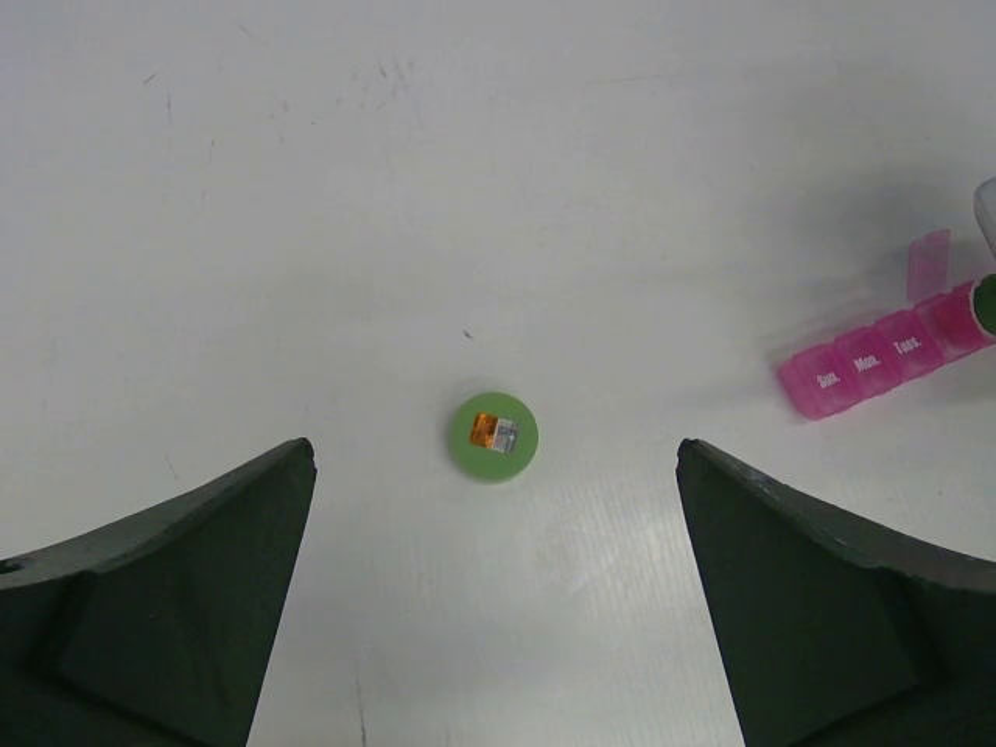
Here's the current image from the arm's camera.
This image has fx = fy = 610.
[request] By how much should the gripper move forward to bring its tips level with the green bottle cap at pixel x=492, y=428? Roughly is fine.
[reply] Approx. 11 centimeters.
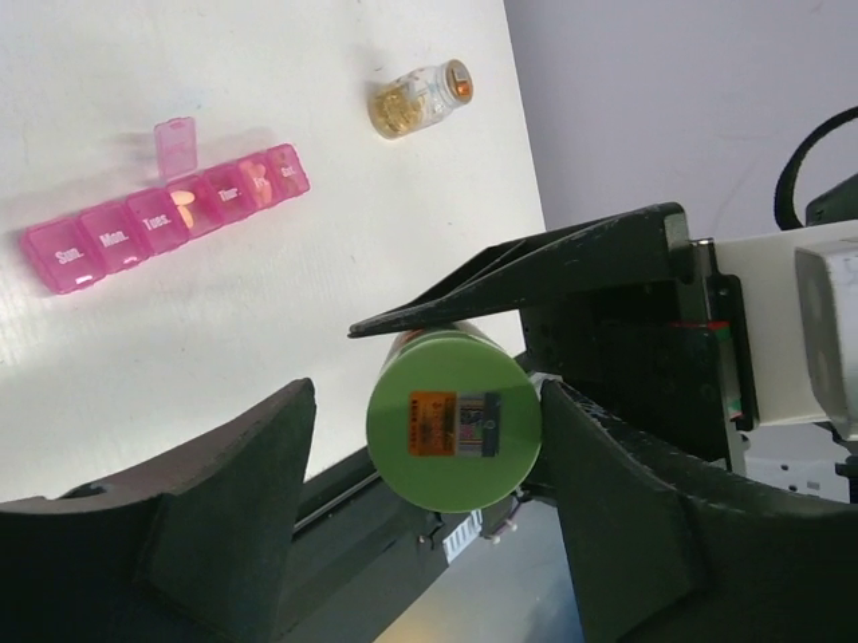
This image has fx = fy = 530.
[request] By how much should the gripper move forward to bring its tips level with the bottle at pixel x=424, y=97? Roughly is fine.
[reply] Approx. 38 centimeters.
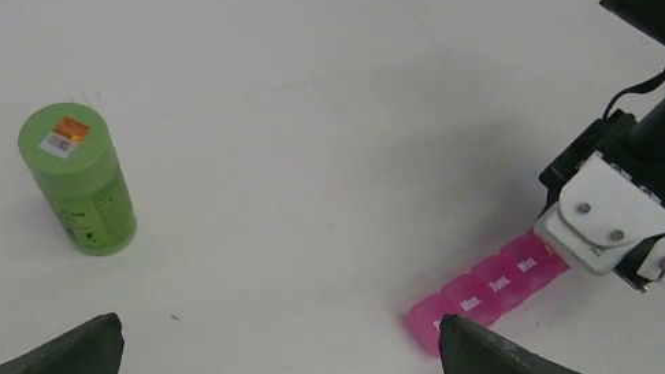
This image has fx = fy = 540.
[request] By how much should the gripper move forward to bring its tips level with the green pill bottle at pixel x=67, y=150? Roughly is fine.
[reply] Approx. 15 centimeters.
